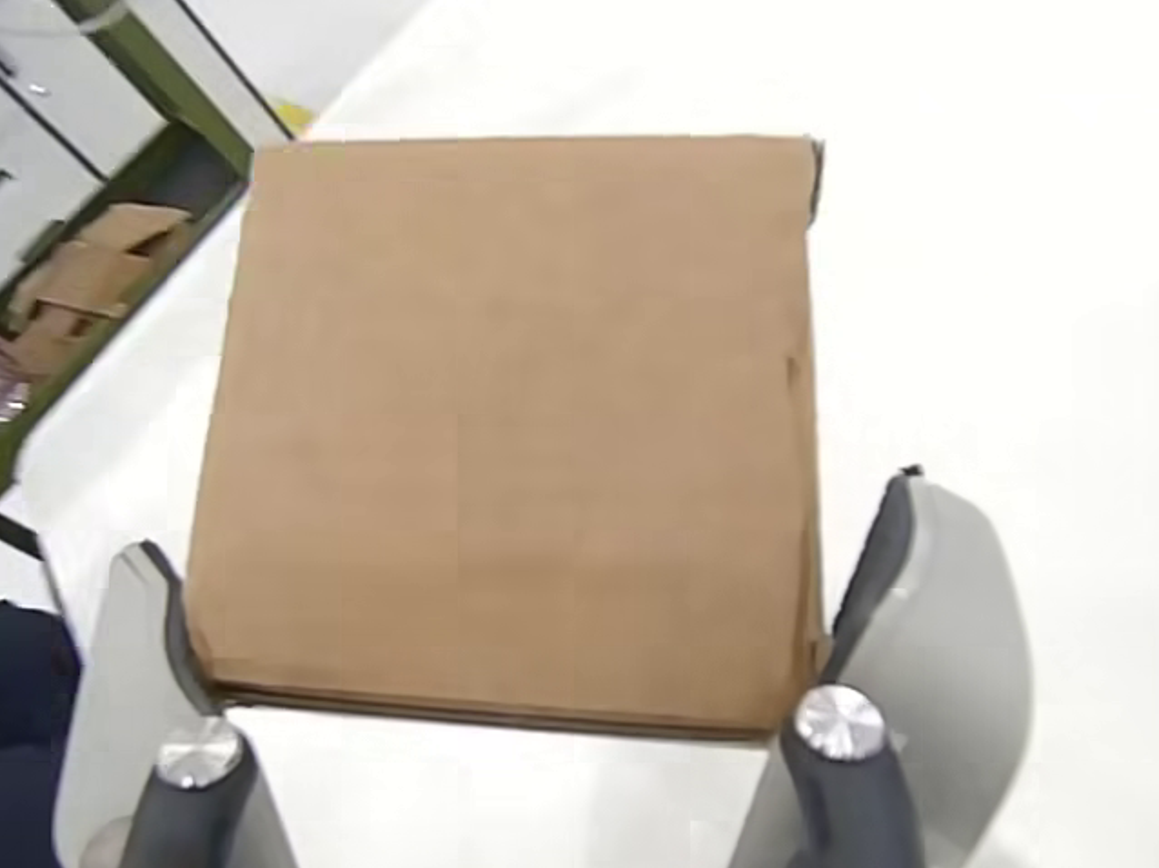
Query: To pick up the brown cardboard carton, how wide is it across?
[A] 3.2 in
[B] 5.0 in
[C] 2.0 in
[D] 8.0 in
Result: A
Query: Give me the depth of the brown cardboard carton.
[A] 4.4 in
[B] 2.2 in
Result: A
